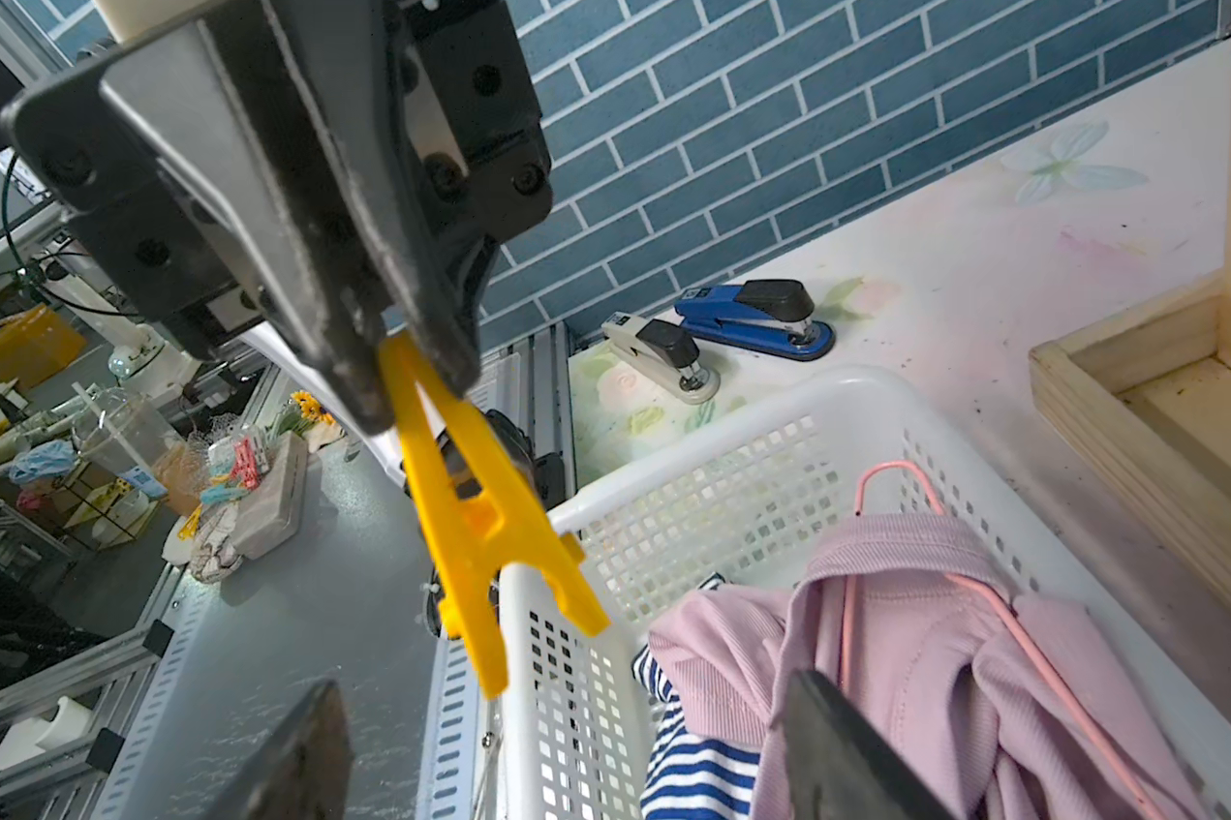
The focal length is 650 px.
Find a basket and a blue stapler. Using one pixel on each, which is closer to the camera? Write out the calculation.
Basket: at (725, 506), depth: about 41.6 cm
Blue stapler: at (757, 317), depth: about 58.1 cm
Compare the depths: 41.6 < 58.1
Closer to the camera: basket
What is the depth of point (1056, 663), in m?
0.248
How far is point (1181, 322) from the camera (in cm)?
37.9
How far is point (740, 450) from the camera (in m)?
0.404
